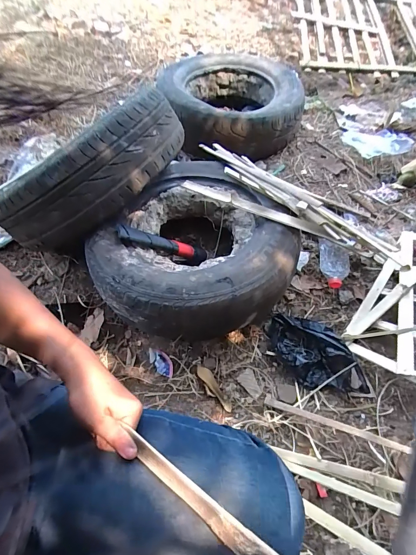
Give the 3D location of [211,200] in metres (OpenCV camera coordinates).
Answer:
(0.011, -0.236, 1.007)

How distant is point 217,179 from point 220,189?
0.045 metres

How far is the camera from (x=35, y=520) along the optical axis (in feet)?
1.171

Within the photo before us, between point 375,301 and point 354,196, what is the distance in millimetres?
524

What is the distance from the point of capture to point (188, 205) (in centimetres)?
104.6

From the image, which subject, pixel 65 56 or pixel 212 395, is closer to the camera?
pixel 212 395

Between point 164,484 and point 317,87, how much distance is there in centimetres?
238.5

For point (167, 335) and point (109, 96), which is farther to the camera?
point (109, 96)

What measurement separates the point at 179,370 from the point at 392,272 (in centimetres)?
70.9

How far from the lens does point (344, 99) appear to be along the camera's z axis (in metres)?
1.981

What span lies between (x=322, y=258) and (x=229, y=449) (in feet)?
2.581

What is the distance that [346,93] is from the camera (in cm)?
203.1

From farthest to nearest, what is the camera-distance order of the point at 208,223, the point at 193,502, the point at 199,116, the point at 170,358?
the point at 199,116
the point at 208,223
the point at 170,358
the point at 193,502

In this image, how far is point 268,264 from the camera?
78.6 cm

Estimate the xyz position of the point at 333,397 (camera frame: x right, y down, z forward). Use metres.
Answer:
(0.309, 0.294, 0.802)

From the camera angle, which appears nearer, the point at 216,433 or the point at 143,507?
the point at 143,507

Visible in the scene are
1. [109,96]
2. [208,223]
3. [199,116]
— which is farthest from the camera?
[109,96]

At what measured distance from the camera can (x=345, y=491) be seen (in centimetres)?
62.5

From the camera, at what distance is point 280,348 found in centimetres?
82.7

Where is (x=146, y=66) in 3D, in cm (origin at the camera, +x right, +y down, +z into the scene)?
(-41.1, -139.7, 216.7)

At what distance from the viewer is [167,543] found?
0.993 feet

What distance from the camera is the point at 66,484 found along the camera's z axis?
14.08 inches

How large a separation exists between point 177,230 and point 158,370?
0.469m
